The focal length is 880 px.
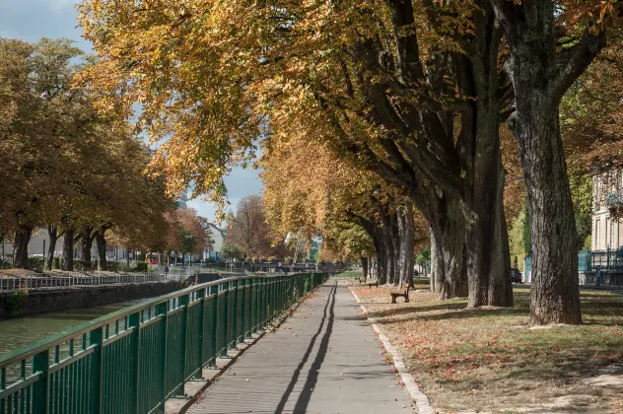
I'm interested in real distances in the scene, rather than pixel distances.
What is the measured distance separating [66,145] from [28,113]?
3.51 metres

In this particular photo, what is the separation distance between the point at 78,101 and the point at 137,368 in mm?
47761

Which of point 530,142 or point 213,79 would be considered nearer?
point 530,142

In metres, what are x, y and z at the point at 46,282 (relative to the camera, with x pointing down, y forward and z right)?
(3.95, 46.34, -13.87)

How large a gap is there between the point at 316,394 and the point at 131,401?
373 centimetres

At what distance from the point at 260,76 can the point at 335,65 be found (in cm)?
165

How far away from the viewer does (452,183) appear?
2270cm

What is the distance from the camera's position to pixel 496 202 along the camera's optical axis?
74.4 ft

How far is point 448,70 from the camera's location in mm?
25094

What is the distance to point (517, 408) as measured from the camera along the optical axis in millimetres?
9234

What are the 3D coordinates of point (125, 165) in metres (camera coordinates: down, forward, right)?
(-2.54, 53.56, -11.26)

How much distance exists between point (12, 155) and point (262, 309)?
21522mm

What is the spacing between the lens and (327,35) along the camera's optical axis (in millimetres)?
16703

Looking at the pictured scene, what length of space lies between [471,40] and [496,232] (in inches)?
196

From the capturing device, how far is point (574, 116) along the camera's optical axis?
31812 mm

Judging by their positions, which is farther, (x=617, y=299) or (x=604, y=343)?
(x=617, y=299)

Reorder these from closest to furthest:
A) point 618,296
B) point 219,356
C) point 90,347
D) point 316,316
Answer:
point 90,347
point 219,356
point 316,316
point 618,296

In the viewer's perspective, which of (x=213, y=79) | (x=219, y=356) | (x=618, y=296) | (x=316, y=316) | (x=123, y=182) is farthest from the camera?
(x=123, y=182)

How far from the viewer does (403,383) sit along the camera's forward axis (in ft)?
38.1

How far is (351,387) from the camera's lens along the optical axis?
37.3ft

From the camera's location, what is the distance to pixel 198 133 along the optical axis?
2169 cm

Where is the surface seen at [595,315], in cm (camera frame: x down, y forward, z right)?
(237, 1923, 619)

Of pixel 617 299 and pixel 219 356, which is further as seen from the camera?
pixel 617 299
